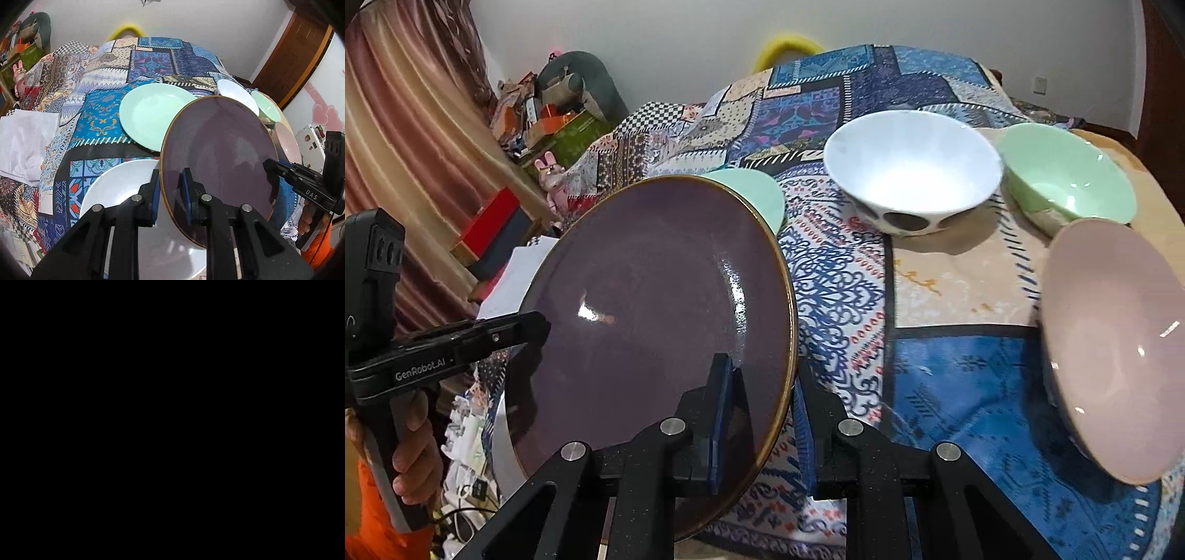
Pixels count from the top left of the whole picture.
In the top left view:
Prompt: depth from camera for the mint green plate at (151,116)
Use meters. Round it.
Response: 0.26 meters

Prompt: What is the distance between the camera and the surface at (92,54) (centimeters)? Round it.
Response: 53 centimeters

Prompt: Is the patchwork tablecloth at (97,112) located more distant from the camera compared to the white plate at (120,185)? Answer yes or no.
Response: Yes

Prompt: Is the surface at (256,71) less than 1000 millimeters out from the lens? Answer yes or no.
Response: No

